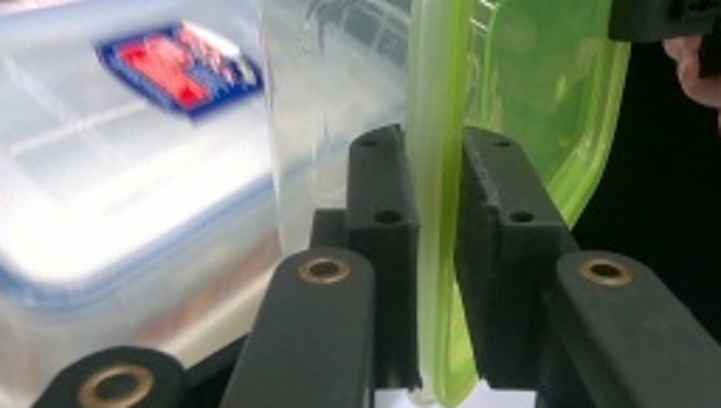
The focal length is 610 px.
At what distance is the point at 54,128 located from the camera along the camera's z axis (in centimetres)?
18.9

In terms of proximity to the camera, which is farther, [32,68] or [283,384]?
[32,68]

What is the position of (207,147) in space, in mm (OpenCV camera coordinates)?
(-50, -19, 203)

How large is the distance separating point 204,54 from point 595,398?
20.8 centimetres

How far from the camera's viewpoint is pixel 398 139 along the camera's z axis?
0.371ft

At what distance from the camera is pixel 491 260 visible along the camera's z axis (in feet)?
0.279

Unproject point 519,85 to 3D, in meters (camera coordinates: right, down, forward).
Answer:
(0.053, -0.039, 0.198)

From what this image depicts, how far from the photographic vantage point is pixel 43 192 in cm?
17.2

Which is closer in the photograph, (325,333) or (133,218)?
(325,333)

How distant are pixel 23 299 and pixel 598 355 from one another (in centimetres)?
13.9

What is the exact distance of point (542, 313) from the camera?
0.084 metres

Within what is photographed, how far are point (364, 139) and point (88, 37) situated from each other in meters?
0.152

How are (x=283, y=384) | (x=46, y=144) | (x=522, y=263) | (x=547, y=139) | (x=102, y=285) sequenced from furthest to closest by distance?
(x=547, y=139)
(x=46, y=144)
(x=102, y=285)
(x=522, y=263)
(x=283, y=384)

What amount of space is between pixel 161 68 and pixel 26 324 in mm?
105

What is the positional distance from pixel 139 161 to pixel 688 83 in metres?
0.218

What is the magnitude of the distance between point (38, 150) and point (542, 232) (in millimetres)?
156

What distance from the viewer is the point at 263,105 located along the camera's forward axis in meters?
0.228

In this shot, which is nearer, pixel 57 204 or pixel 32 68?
pixel 57 204

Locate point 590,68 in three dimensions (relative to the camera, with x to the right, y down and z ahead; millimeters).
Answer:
(82, -48, 213)

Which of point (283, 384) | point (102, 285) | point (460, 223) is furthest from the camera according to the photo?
point (102, 285)

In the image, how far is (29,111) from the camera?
190mm

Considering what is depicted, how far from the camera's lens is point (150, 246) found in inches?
6.68

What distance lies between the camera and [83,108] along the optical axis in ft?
0.648
